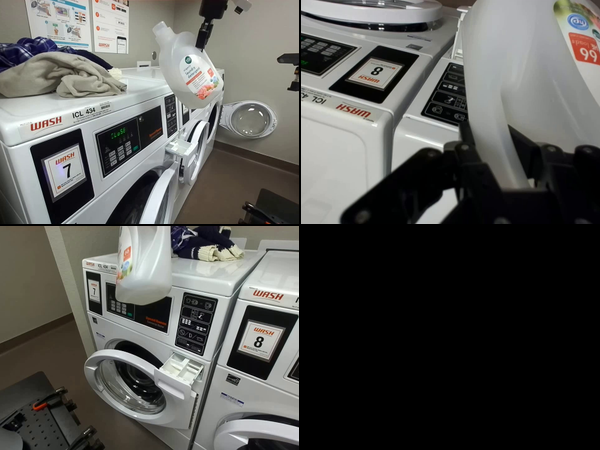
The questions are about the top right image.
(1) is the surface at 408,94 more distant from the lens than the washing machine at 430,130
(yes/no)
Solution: Yes.
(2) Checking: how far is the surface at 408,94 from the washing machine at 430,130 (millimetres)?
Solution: Approx. 106 millimetres.
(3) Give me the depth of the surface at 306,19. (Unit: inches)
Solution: Approx. 24.7 inches.
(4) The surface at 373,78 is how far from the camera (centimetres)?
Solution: Approx. 45.7 centimetres.
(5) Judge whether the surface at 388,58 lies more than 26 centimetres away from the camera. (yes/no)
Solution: Yes.
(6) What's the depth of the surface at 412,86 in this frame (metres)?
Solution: Approx. 0.458 metres.
